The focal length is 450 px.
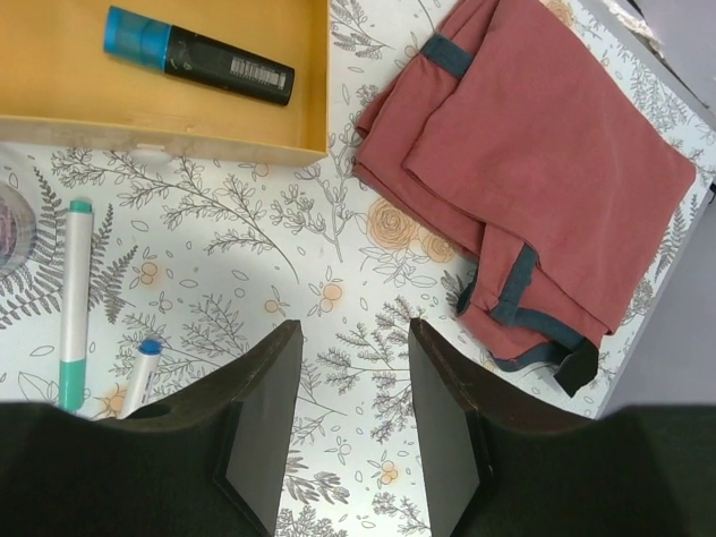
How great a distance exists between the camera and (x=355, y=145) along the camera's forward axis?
30.6 cm

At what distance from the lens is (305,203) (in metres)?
0.299

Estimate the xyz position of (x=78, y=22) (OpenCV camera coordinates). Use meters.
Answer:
(-0.161, -0.142, 0.255)

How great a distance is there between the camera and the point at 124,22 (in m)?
0.243

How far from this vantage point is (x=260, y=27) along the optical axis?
0.282 metres

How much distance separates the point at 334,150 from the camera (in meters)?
0.302

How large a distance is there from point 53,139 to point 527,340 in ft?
1.084

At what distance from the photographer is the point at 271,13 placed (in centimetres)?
28.3

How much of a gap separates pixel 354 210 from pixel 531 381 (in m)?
0.201

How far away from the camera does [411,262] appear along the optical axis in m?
0.323

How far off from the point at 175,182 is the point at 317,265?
0.104 m

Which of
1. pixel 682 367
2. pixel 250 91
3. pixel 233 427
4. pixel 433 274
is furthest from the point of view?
pixel 682 367

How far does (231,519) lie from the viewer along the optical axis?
72 millimetres

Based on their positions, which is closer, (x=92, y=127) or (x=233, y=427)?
(x=233, y=427)

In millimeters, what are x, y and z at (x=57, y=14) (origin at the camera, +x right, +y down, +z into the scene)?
(-171, -144, 251)

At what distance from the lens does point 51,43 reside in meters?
0.251

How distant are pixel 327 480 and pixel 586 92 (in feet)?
1.085

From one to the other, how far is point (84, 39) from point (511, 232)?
28.8 cm

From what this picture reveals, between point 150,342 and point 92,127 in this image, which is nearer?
point 92,127

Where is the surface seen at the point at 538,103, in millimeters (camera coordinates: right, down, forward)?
(126, -115, 309)

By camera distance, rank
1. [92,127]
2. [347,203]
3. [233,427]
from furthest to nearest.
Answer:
[347,203], [92,127], [233,427]

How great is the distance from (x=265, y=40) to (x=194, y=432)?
284 mm

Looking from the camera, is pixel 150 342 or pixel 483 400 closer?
pixel 483 400
